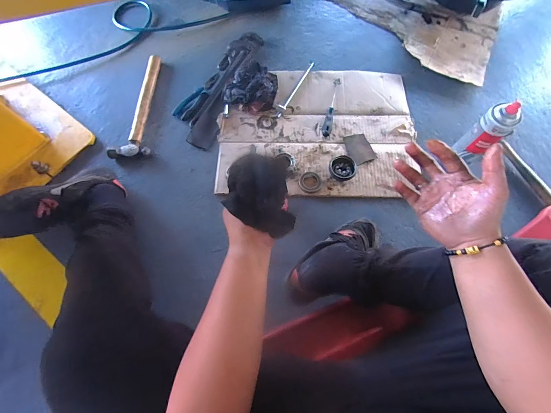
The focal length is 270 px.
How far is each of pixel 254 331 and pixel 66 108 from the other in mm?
956

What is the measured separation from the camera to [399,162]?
1.327 feet

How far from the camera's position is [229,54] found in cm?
91.1

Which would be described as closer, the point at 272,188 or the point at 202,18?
the point at 272,188

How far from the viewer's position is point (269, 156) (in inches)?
30.99

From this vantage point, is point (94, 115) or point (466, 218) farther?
point (94, 115)

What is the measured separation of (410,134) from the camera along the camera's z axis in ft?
2.640

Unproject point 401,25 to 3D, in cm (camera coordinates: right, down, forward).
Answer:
(45.3, -65.0, 97.8)

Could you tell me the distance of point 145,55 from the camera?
38.22 inches

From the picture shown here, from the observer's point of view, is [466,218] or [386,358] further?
[386,358]

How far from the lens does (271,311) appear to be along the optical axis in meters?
0.629

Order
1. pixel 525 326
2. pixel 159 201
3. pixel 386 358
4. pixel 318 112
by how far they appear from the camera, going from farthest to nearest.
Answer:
pixel 318 112
pixel 159 201
pixel 386 358
pixel 525 326

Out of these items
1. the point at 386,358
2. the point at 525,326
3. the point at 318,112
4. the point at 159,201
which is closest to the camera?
the point at 525,326

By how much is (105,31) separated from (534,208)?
147.6cm

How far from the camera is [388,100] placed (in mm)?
852

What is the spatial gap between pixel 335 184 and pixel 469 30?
0.804 meters

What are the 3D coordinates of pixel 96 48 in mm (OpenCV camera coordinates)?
(-645, -568, 980)

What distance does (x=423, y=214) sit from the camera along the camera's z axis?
402 mm

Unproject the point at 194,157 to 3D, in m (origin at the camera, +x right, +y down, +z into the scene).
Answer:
(-0.242, -0.147, 0.810)

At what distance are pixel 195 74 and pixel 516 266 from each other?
98.1 centimetres

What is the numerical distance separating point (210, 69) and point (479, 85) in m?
0.865

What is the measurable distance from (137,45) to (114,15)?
0.159 meters

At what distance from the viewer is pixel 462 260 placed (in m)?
0.371
